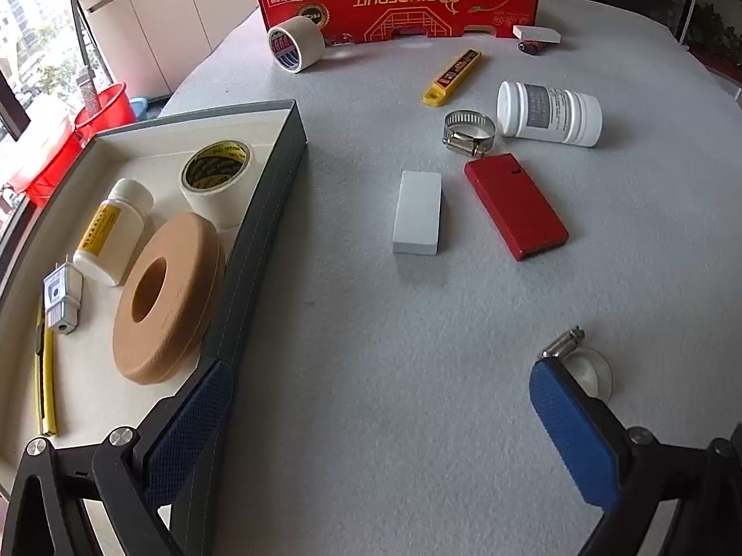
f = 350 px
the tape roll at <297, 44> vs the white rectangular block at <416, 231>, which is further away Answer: The tape roll is further.
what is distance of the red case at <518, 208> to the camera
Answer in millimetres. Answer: Its depth is about 181 mm.
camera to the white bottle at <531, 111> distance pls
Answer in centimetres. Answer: Roughly 19.7 cm.
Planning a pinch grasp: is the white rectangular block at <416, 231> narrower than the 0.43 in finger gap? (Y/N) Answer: N.
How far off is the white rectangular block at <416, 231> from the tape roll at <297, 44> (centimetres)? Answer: Roughly 21.2 cm.
